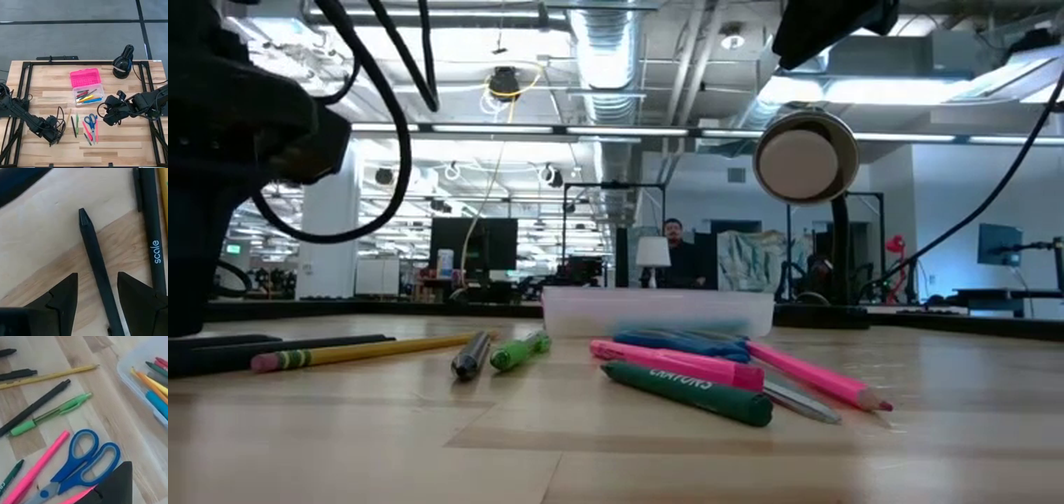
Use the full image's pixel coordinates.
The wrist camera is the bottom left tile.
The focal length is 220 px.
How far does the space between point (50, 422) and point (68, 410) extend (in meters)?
0.032

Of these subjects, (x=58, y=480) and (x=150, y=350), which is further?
(x=150, y=350)

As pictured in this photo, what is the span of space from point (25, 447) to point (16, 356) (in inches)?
6.47

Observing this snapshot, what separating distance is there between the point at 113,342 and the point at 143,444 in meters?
0.190

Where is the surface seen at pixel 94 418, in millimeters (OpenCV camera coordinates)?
(17, -2, 347)

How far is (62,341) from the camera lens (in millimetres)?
413

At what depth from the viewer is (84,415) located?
1.154 ft

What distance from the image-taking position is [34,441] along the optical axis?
35.0cm

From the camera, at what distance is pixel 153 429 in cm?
32.3

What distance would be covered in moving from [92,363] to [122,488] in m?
0.334

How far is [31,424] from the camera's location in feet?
1.160

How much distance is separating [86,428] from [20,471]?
111 millimetres

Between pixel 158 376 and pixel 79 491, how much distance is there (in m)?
0.214

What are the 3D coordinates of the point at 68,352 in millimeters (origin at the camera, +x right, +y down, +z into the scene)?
(-24, -116, 402)

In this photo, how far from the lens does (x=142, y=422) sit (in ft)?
1.084

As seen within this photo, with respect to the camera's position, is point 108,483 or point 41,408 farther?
point 41,408

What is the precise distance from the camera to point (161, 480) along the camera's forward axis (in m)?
0.294

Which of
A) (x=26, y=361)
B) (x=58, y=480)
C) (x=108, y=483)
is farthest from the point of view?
(x=26, y=361)

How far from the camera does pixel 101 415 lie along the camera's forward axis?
0.347 meters

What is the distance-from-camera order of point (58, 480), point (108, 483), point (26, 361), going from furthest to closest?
point (26, 361)
point (58, 480)
point (108, 483)

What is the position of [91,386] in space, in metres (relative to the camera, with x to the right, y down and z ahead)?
(0.014, -0.054, 0.369)

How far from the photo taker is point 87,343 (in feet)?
1.320
